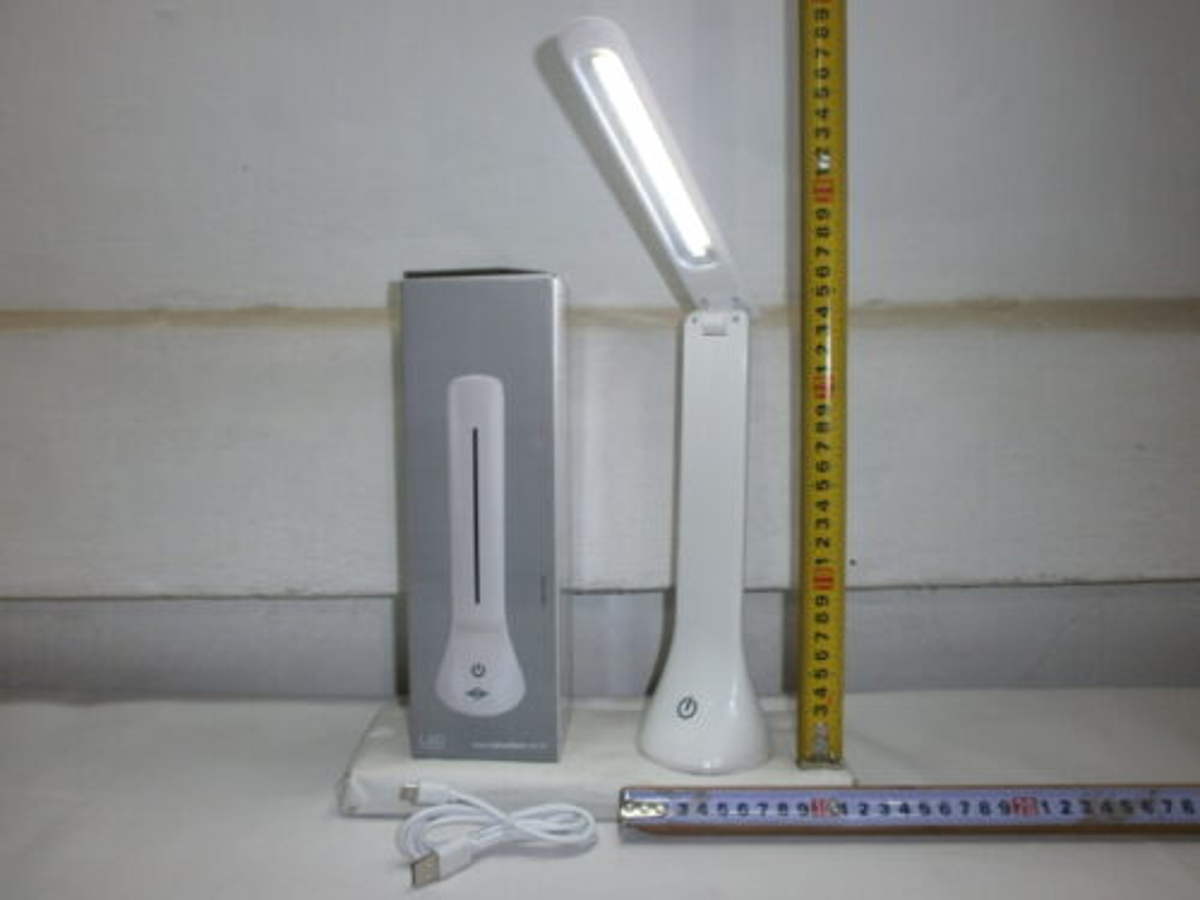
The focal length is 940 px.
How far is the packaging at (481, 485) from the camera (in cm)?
52.4
